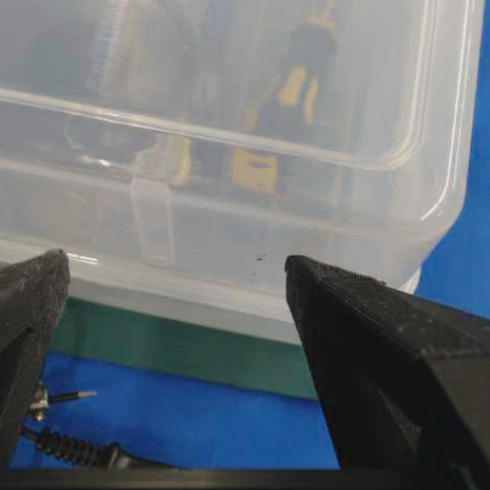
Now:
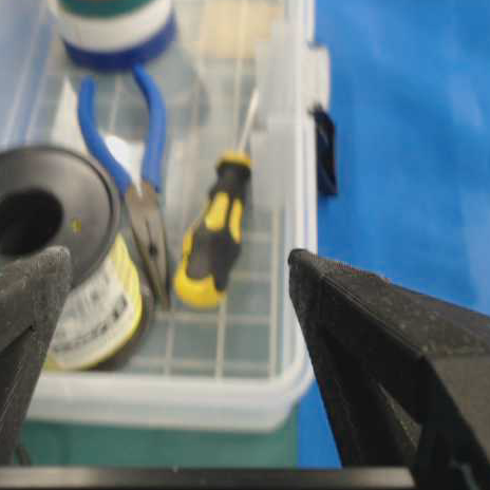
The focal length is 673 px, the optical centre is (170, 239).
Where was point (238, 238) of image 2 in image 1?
[310, 119]
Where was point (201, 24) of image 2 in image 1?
out of view
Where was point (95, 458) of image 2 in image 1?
[113, 346]
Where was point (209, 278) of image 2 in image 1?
[273, 164]
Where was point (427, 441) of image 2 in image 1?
on the gripper
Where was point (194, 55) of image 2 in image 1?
out of view
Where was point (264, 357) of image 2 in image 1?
hidden
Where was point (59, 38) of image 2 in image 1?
out of view
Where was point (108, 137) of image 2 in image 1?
out of view
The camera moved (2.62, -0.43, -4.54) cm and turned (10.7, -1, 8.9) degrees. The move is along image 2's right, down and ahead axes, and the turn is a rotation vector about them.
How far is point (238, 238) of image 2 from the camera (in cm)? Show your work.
In image 1: (310, 119)
Lens distortion: small
Without the rotation = (310, 119) rotated by (-10.7, 1, -8.9) degrees = (309, 225)
Parallax in x = 309 - 238 = 71 px
Pixels from centre = 309 - 170 = 139 px
Depth = (focal length · move right - pixels from centre · move ahead) / parallax = (673 · 2.62 - 139 · (-4.54)) / 71 = (1763.26 - (-631.06)) / 71 = 2394.32 / 71 = 33.7 cm
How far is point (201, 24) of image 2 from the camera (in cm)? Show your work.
In image 1: out of view, so can't triangulate
Depth ≈ 43.7 cm
